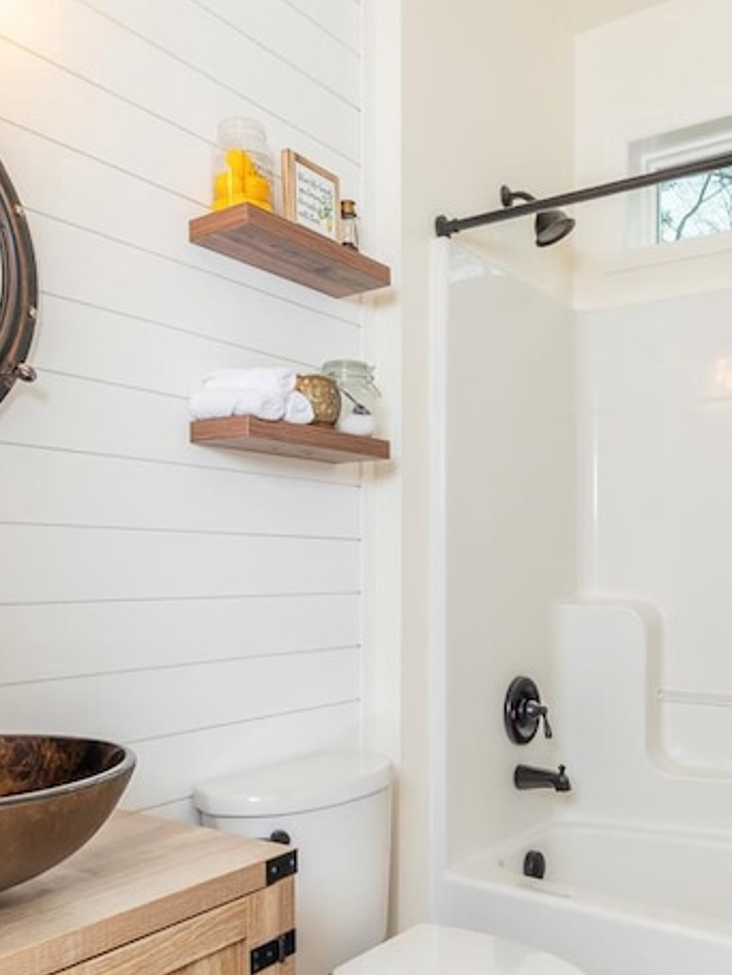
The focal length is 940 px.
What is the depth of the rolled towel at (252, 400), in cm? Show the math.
Endpoints: (190, 402), (312, 406)
True size ≈ 21.8 cm
Apparent size = √((312 - 190)² + (406 - 402)²) = 122 px
Depth = focal length × true size / apparent size = 940 × 21.8 / 122 = 168.0 cm
